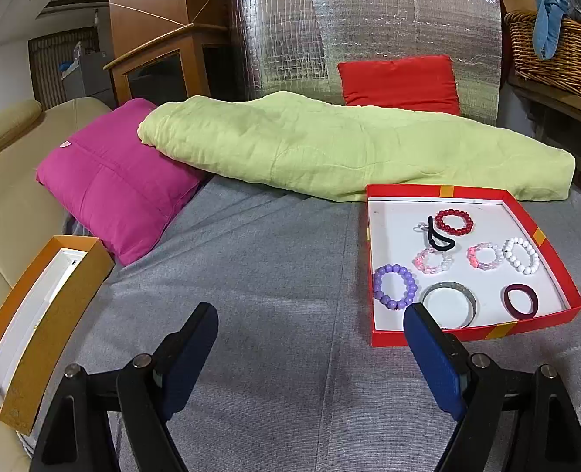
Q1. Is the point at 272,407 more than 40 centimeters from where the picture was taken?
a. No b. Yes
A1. a. No

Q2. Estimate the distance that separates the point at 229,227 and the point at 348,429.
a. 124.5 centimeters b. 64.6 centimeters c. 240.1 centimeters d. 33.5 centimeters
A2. d. 33.5 centimeters

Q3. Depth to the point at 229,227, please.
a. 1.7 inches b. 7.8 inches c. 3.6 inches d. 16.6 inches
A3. d. 16.6 inches

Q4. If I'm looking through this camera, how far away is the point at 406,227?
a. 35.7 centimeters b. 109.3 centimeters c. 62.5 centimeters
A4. a. 35.7 centimeters

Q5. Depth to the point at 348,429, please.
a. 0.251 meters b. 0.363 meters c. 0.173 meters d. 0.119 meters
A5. c. 0.173 meters

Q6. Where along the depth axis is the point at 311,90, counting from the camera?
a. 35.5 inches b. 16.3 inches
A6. a. 35.5 inches

